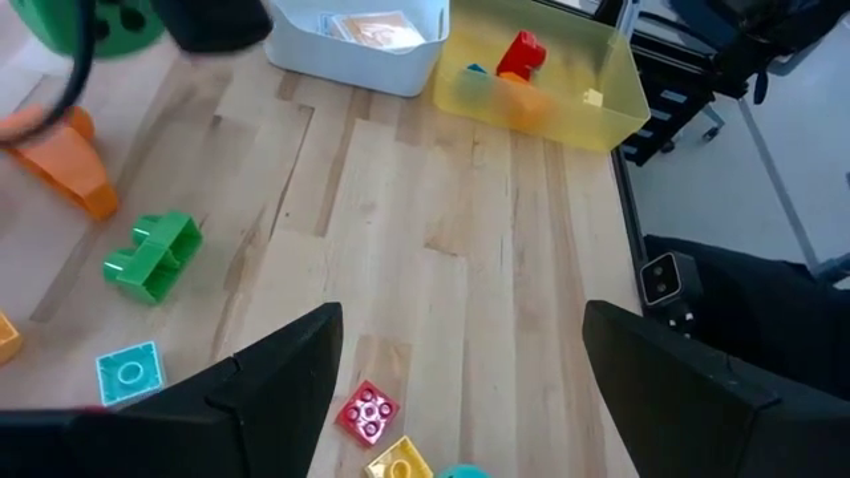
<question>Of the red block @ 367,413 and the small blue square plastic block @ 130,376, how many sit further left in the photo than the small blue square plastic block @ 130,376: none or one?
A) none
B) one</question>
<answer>A)</answer>
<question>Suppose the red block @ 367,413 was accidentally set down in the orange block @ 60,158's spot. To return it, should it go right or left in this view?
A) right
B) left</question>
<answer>A)</answer>
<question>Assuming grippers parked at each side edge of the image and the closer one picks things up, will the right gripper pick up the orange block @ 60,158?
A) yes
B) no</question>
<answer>B)</answer>
